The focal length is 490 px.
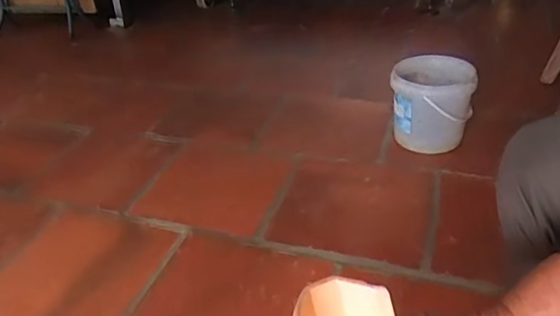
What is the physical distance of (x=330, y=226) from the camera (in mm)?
1039

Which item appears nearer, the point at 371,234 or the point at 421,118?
the point at 371,234

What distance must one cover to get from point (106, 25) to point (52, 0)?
0.259 metres

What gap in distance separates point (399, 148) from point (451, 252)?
14.10 inches

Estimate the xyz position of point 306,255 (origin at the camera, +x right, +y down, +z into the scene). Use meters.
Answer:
(0.054, 0.196, 0.980)

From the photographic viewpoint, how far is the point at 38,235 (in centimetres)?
106.2

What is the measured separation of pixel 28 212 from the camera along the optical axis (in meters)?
1.068

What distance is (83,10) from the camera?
226.9 cm

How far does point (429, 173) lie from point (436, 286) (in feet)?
1.265

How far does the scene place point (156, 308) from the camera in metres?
0.857

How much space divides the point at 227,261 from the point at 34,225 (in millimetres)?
463

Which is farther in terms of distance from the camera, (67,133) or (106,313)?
(67,133)

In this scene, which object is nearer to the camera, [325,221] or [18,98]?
[325,221]

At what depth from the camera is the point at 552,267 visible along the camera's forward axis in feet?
1.093

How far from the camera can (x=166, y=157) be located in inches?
55.72

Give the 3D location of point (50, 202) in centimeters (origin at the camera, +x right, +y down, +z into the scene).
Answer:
(-52.2, 10.1, 110.1)

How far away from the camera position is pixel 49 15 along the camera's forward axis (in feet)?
7.602

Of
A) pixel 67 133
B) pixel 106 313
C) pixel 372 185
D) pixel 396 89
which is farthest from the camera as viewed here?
pixel 67 133

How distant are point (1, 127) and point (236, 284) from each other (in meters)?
1.115

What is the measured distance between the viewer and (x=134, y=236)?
3.454 feet

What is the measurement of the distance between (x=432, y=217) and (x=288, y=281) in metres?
0.378

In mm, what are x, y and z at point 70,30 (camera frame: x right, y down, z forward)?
(-1009, -615, 2328)

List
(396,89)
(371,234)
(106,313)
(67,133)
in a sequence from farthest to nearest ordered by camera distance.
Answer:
(67,133)
(396,89)
(371,234)
(106,313)
